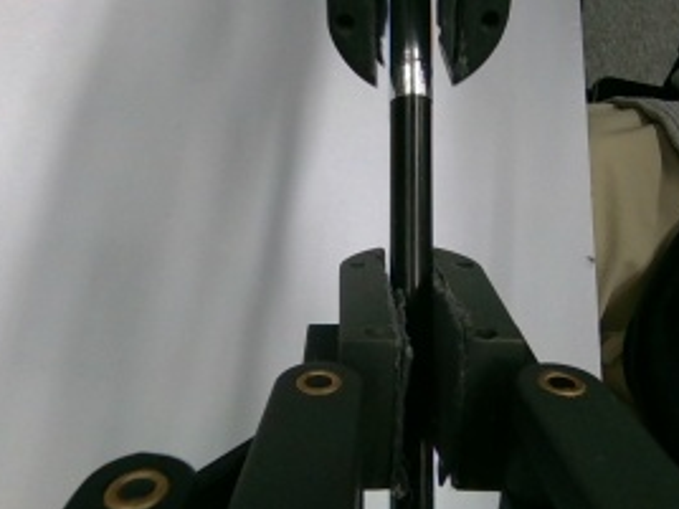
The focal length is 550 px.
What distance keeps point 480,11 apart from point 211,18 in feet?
0.56

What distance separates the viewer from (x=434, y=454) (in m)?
0.09

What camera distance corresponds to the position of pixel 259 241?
193mm

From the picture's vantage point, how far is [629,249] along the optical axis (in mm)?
314

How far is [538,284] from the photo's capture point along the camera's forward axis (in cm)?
18.9

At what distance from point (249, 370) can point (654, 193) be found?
0.866ft

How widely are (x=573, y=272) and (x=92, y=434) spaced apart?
168mm

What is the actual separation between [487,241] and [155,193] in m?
0.12

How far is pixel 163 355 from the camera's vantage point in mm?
180

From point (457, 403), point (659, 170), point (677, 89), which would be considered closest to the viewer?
point (457, 403)

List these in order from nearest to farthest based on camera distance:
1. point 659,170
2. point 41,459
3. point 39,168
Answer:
point 41,459, point 39,168, point 659,170

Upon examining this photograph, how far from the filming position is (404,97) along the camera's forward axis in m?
0.09

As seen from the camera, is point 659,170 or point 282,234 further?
point 659,170

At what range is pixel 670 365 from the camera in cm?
27.5

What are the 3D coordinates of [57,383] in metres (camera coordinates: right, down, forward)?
(-0.090, 0.041, 0.177)

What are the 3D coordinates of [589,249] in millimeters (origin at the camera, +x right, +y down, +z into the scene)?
(89, -2, 193)

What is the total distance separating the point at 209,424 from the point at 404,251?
0.11 m

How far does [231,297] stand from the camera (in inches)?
7.34

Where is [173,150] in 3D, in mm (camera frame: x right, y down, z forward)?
(-60, -38, 203)

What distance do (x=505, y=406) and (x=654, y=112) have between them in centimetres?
31.2

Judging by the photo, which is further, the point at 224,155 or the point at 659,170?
the point at 659,170

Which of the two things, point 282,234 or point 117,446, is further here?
point 282,234

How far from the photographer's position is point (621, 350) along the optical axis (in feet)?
1.02
